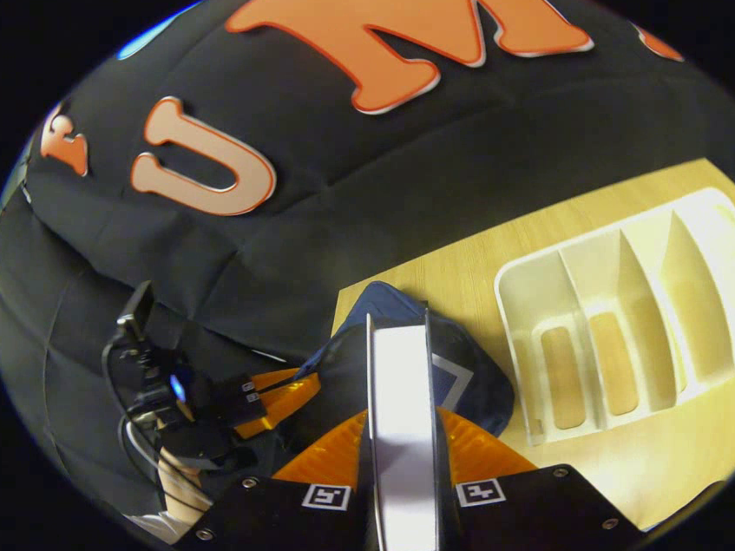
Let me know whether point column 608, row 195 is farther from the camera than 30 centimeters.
yep
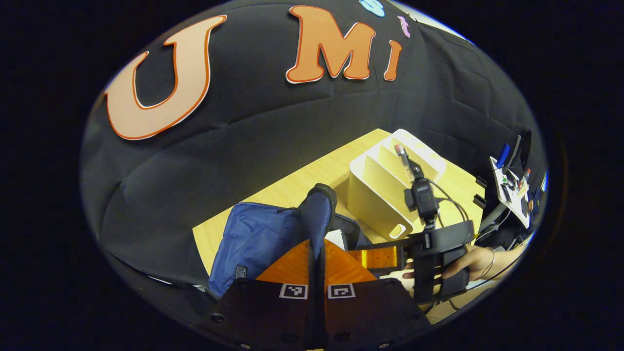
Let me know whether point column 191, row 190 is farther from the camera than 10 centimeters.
yep
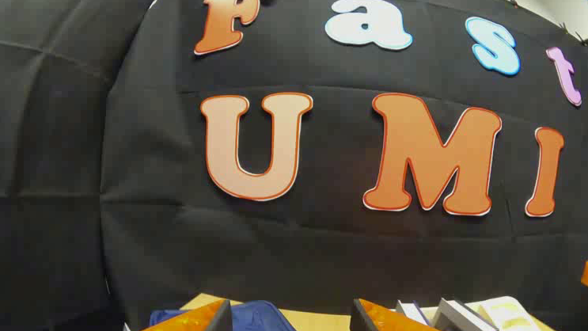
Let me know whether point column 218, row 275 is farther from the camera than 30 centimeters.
yep
